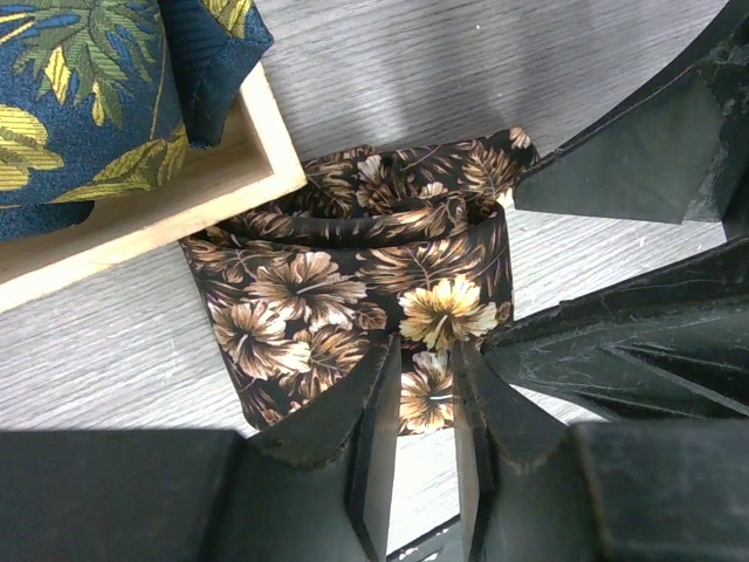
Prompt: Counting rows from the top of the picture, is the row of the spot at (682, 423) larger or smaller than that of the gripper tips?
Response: The row number is larger for the spot at (682, 423).

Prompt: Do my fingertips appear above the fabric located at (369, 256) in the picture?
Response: No.

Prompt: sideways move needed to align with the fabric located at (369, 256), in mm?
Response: 14 millimeters left to line up with the fabric located at (369, 256).

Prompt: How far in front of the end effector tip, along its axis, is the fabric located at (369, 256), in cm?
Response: Close to 0.9 centimeters.

